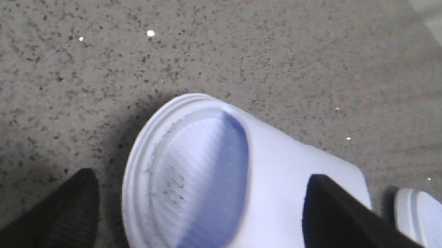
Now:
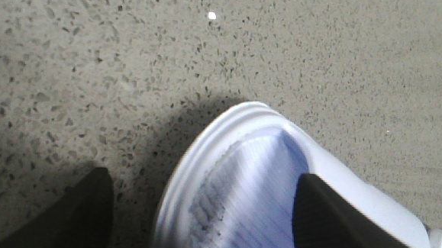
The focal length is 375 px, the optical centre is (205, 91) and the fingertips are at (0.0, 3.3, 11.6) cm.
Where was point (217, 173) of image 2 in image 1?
[169, 149]
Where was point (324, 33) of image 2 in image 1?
[256, 34]
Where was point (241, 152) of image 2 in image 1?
[189, 132]
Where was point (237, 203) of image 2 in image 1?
[195, 173]
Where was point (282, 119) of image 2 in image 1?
[221, 103]
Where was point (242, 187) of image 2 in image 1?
[197, 160]
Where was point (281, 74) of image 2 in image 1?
[222, 71]
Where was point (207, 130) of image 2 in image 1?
[153, 116]
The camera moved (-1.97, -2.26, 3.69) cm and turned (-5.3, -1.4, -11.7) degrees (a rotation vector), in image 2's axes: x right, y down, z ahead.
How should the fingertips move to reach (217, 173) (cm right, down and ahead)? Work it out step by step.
In image 1: (169, 149)
Lens distortion: small
Corrected for the turn = (169, 149) rotated by (5.3, 1.4, 11.7) degrees = (171, 107)
Disparity in y = 107 - 173 = -66 px
Pixels from centre = 107 - 91 = 16 px
Depth = (focal length * move down - pixels from centre * move ahead) / disparity = (375 * (-2.26) - 16 * 3.69) / (-66) = (-847.5 - 59.04) / (-66) = -906.54 / (-66) = 13.7 cm
Right of the camera = (x - centre x) * depth / focal length = (217 - 205) * 13.7 / 375 = 0.4 cm
Down from the camera = (y - centre y) * depth / focal length = (173 - 91) * 13.7 / 375 = 3.0 cm
From the fingertips = (right, down, depth) - fingertips = (0.4, 3.0, 13.7) - (0.0, 3.3, 11.6) = (0.4, -0.3, 2.1) cm
Would closing now pinch that exact spot? no
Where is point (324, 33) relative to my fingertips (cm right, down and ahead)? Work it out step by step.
In image 1: (256, 34)
Lens distortion: small
Corrected for the turn = (256, 34) rotated by (5.3, 1.4, 11.7) degrees = (281, 11)
Disparity in x = 281 - 324 = -43 px
Pixels from centre = 281 - 205 = 76 px
Depth = (focal length * move right - pixels from centre * move ahead) / disparity = (375 * (-1.97) - 76 * 3.69) / (-43) = (-738.75 - 280.44) / (-43) = -1019.19 / (-43) = 23.7 cm
Right of the camera = (x - centre x) * depth / focal length = (324 - 205) * 23.7 / 375 = 7.5 cm
Down from the camera = (y - centre y) * depth / focal length = (33 - 91) * 23.7 / 375 = -3.7 cm
From the fingertips = (right, down, depth) - fingertips = (7.5, -3.7, 23.7) - (0.0, 3.3, 11.6) = (7.5, -7.0, 12.1) cm
Would closing now pinch that exact spot? no
